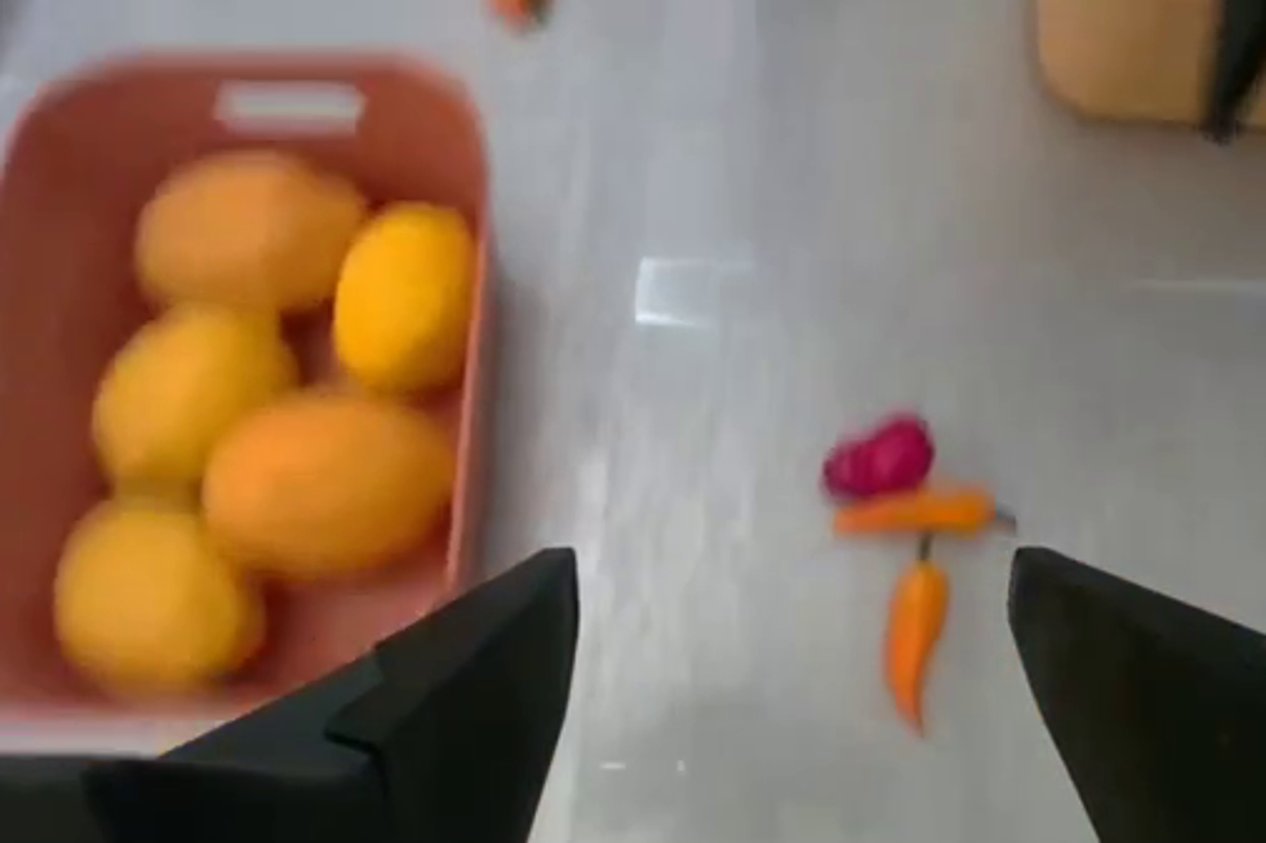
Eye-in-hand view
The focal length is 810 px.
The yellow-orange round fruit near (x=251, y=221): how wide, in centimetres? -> Approximately 6.8 centimetres
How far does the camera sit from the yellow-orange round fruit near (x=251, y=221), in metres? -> Approximately 0.267 metres
